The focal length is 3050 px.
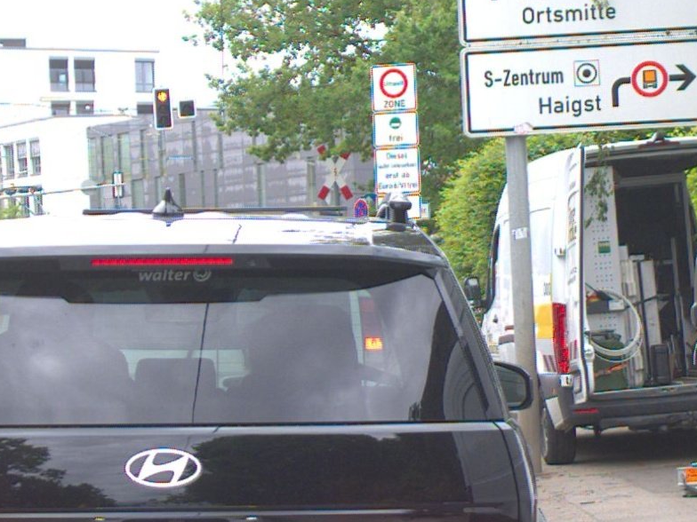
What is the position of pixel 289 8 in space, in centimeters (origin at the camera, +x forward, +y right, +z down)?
(6348, -123, -522)

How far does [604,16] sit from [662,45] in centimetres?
51

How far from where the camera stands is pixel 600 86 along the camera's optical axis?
24.1 meters

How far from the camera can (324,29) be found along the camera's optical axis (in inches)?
2505

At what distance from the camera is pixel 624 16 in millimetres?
24075

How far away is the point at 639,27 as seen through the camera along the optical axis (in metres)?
24.1

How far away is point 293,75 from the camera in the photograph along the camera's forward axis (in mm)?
65512

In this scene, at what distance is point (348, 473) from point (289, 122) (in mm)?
59767

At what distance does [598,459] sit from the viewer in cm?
2532

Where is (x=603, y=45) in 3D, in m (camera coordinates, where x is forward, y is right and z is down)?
(24.11, 2.00, -1.69)

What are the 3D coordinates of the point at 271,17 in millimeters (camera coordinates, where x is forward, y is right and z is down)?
(63440, -1596, -5028)

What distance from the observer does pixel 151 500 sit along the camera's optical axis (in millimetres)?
6589

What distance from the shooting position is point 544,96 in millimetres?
24161

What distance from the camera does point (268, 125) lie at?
216 ft

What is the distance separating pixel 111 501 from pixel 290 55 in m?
56.9
